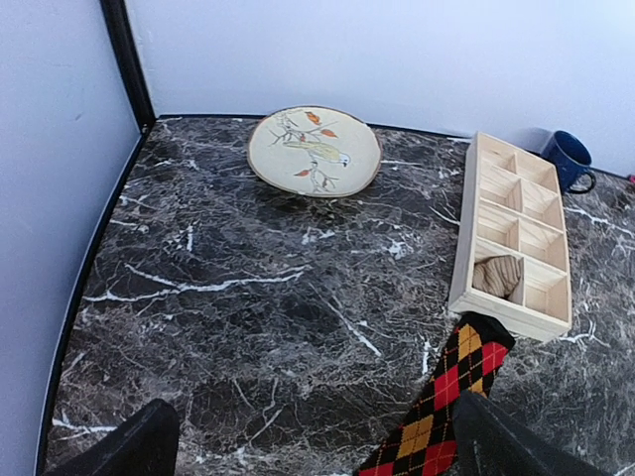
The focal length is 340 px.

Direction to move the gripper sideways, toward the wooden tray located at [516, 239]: right.
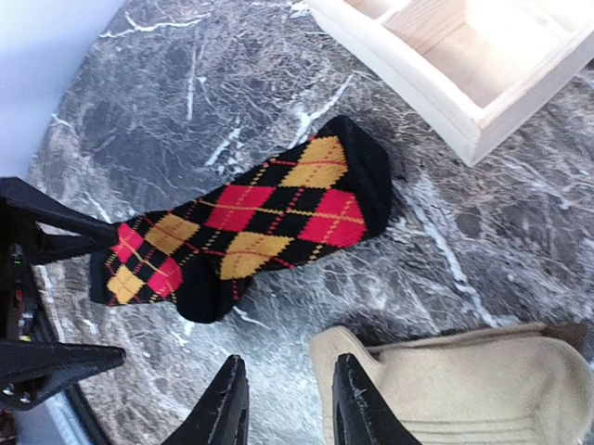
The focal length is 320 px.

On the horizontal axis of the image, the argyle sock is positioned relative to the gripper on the right.
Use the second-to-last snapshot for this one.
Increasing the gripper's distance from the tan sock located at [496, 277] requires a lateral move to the left.
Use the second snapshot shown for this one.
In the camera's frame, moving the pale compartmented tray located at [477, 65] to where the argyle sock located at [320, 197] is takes 101 millimeters left, 85 millimeters down and 28 millimeters forward.
